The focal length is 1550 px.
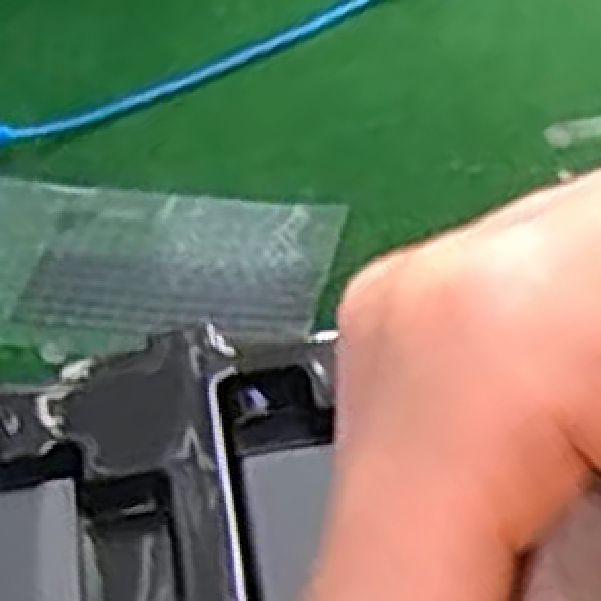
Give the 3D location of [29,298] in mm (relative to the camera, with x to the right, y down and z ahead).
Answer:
(-67, 0, 381)

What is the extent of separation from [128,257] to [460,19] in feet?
0.446

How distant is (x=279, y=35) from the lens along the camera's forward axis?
1.495 ft

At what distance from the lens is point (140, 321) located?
376 mm

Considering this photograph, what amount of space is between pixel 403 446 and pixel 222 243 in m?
0.232

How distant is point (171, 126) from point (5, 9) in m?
0.081

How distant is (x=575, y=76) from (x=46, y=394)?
204mm

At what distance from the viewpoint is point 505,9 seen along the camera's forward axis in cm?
46.1

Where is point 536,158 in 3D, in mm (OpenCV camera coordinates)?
(62, -37, 412)

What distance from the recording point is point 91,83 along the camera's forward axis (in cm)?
45.7

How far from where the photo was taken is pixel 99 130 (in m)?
0.432

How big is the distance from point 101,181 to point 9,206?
0.030 m

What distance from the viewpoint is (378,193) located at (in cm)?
40.6

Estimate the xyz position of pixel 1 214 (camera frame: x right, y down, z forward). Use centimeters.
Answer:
(-7.8, -2.2, 40.3)

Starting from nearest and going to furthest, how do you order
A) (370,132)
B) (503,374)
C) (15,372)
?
(503,374) < (15,372) < (370,132)

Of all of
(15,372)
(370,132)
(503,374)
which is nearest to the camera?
(503,374)

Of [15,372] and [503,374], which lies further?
[15,372]

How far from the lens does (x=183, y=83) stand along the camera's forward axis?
443 mm

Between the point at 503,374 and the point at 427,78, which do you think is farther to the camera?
the point at 427,78

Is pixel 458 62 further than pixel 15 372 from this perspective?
Yes

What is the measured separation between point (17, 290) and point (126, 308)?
0.028 m

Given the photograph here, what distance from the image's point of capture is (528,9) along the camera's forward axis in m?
0.461

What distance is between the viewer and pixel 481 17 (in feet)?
1.507
